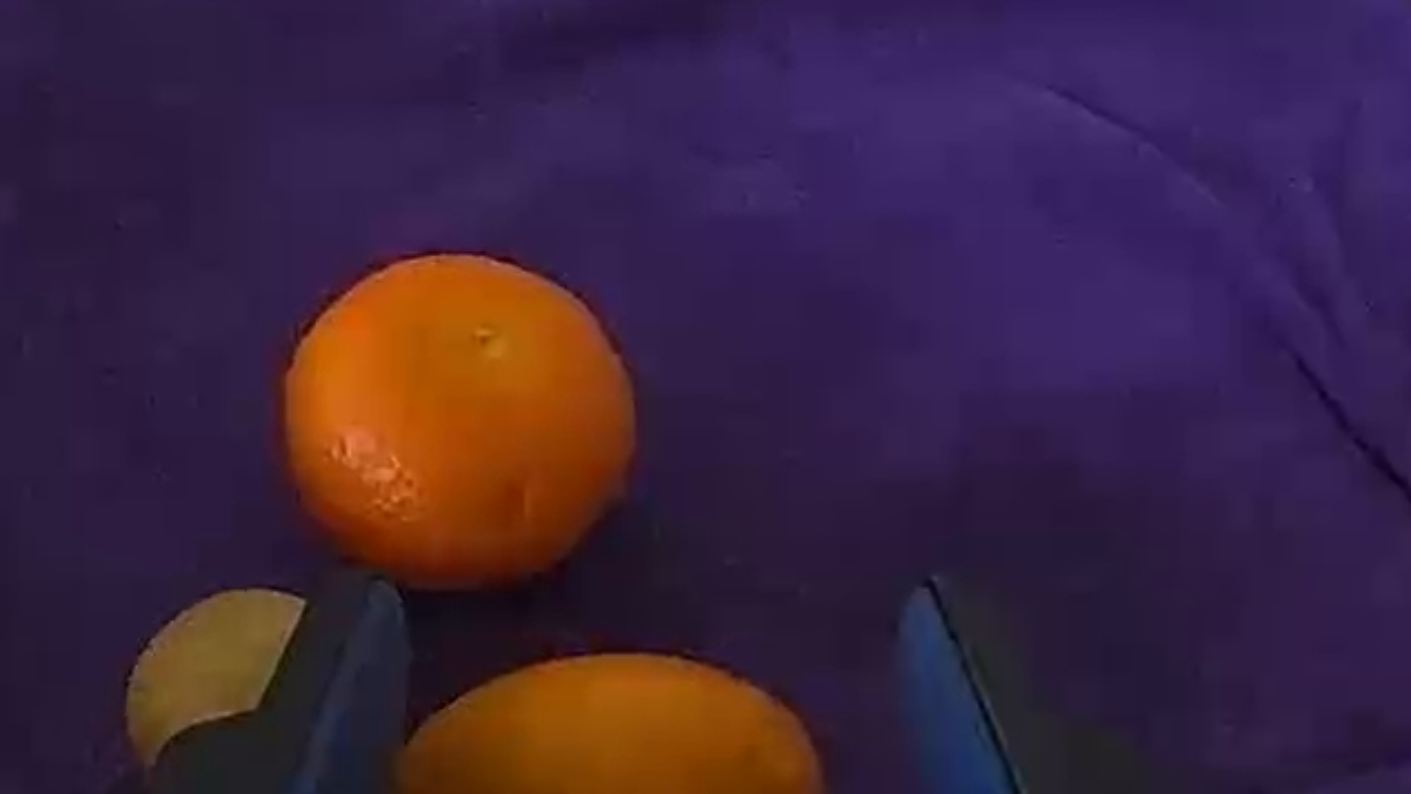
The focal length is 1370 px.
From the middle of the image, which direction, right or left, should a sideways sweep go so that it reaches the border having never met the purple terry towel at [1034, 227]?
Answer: left
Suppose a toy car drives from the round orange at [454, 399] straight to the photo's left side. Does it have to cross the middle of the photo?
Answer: no
